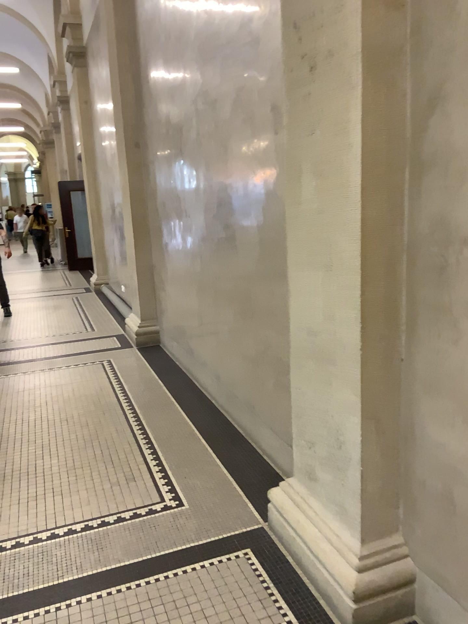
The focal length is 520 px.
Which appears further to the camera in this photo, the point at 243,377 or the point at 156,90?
the point at 156,90

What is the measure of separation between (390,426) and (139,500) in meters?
1.52

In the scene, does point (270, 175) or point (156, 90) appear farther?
point (156, 90)

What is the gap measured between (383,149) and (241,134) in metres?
1.45

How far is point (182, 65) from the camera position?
3.85 meters

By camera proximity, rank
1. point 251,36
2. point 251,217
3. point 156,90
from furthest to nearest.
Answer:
1. point 156,90
2. point 251,217
3. point 251,36

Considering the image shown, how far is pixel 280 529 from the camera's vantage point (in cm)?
236

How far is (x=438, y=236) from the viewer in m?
1.58

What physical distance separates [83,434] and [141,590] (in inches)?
64.8

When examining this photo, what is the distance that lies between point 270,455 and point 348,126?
2.03 m

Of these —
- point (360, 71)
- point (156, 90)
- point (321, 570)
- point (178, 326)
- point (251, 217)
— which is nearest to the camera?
point (360, 71)

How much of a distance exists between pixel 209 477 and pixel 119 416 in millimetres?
1171

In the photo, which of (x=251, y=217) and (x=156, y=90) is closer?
(x=251, y=217)

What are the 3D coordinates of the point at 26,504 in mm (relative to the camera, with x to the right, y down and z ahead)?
(-1110, 1037, 2775)

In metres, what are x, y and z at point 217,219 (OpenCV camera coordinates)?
(-0.12, -0.62, 3.53)

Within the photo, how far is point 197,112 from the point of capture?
11.9 ft

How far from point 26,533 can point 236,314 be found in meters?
1.70

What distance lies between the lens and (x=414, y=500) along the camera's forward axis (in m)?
1.87

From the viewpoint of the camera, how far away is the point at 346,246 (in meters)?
1.76

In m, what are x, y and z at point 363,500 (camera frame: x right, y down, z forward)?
(0.46, 0.68, 1.88)

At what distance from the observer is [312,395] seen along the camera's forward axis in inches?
84.1

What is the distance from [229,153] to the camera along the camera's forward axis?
317 centimetres

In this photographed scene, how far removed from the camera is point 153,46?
14.6ft
